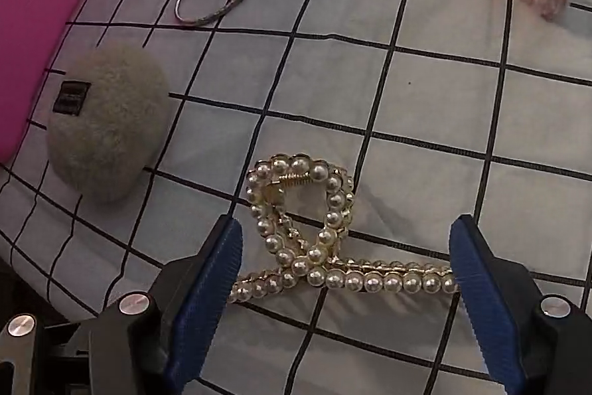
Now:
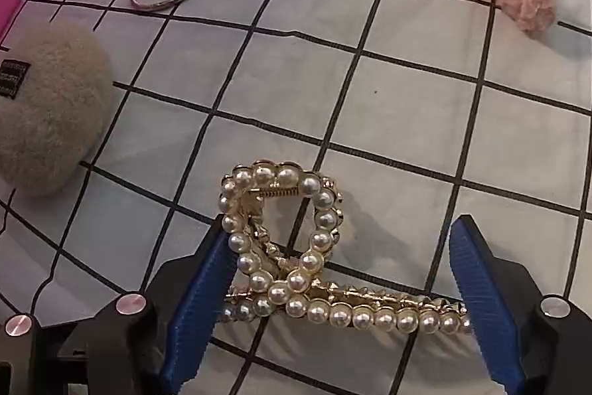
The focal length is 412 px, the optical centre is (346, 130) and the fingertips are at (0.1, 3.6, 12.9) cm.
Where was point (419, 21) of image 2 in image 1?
[444, 14]
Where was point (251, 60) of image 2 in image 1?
[295, 63]
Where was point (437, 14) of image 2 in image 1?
[459, 7]
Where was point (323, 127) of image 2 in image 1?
[365, 118]
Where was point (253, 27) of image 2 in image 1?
[294, 33]
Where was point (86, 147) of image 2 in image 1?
[149, 153]
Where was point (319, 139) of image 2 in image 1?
[362, 129]
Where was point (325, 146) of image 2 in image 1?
[368, 135]
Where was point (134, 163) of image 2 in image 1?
[194, 164]
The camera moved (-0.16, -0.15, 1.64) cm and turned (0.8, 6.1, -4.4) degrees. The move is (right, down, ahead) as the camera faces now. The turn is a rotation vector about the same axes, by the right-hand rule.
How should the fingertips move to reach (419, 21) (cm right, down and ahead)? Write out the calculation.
Same point in image 1: (444, 14)
Lens distortion: too large to triangulate
Depth ≈ 15.3 cm
Right of the camera ≈ 2.8 cm
Down from the camera ≈ -4.2 cm
From the fingertips = (right, down, depth) - fingertips = (2.8, -4.2, 15.3) - (0.1, 3.6, 12.9) = (2.7, -7.8, 2.4) cm
Is that point where the fingertips would close? no
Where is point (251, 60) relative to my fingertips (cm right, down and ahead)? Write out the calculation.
Same point in image 1: (295, 63)
Lens distortion: small
Without the rotation = (295, 63) rotated by (-0.8, -6.1, 4.4) degrees = (255, 62)
Shift in x = 255 - 251 = 4 px, too small to triangulate
Depth ≈ 15.4 cm
Right of the camera ≈ -3.7 cm
Down from the camera ≈ -2.7 cm
From the fingertips = (right, down, depth) - fingertips = (-3.7, -2.7, 15.4) - (0.1, 3.6, 12.9) = (-3.8, -6.3, 2.5) cm
Is that point where the fingertips would close? no
